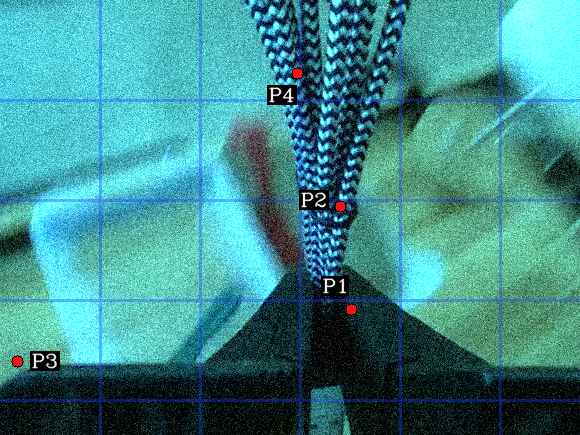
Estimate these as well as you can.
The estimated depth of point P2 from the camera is 7.9 centimeters.
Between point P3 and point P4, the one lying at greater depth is point P3.
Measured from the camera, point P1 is 7.7 centimeters away.
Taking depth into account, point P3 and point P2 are 32.7 centimeters apart.
